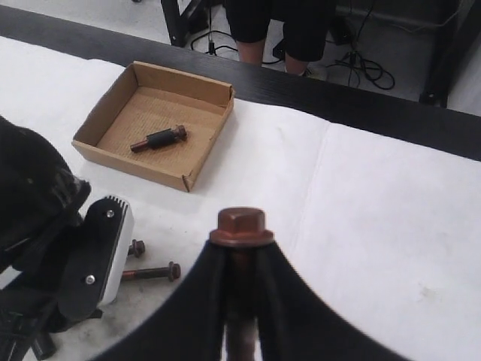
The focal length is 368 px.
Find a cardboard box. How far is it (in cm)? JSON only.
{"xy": [181, 82], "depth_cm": 52.1}
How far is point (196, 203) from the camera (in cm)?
44.7
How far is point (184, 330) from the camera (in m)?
0.069
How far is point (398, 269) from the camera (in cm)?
39.7
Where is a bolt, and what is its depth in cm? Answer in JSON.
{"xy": [240, 224], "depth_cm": 11.0}
